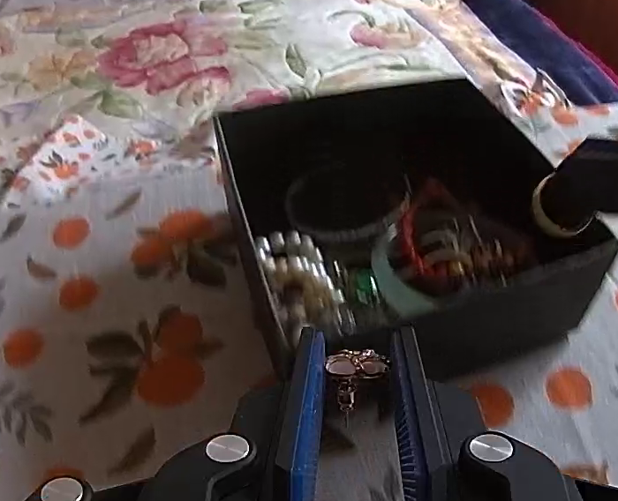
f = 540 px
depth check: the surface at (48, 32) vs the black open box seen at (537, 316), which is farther The more distant is the surface at (48, 32).
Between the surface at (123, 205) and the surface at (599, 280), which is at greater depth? My answer is the surface at (123, 205).
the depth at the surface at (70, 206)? It's roughly 27.7 cm from the lens.
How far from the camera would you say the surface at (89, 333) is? 22.3 cm, roughly.
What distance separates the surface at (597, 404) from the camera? Depth: 19.0 cm.
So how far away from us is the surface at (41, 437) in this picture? Depth: 18.8 cm.
